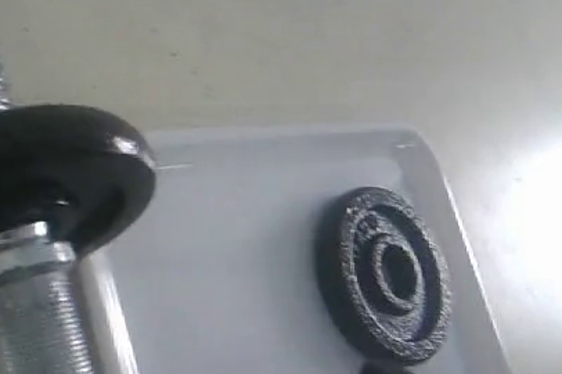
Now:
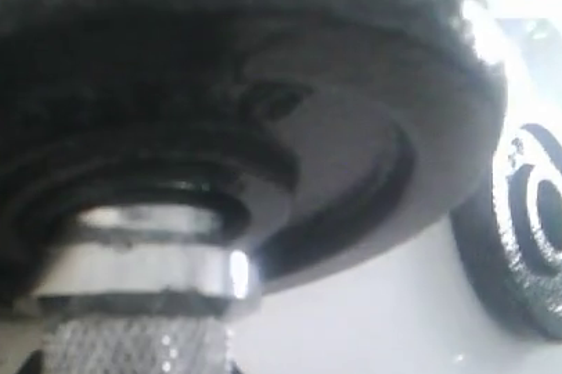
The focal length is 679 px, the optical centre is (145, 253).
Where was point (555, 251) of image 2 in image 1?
[399, 297]
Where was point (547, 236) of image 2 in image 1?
[391, 285]
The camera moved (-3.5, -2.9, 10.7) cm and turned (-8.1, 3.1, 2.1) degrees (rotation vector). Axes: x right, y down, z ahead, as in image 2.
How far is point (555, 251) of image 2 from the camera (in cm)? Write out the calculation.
Match in image 1: (399, 297)
Lens distortion: small
Corrected for the turn = (399, 297) rotated by (8.1, -3.1, -2.1) degrees = (358, 192)
Parallax in x = 358 − 555 = -197 px
Pixels from centre = 358 − 145 = 213 px
Depth = (focal length × move right − pixels from centre × move ahead) / parallax = (679 × (-3.5) − 213 × 10.7) / (-197) = (-2376.5 − 2279.1) / (-197) = -4655.6 / (-197) = 23.6 cm
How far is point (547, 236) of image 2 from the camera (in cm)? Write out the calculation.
Match in image 1: (391, 285)
Lens distortion: small
Corrected for the turn = (391, 285) rotated by (8.1, -3.1, -2.1) degrees = (350, 181)
Parallax in x = 350 − 547 = -197 px
Pixels from centre = 350 − 145 = 205 px
Depth = (focal length × move right − pixels from centre × move ahead) / parallax = (679 × (-3.5) − 205 × 10.7) / (-197) = (-2376.5 − 2193.5) / (-197) = -4570 / (-197) = 23.2 cm
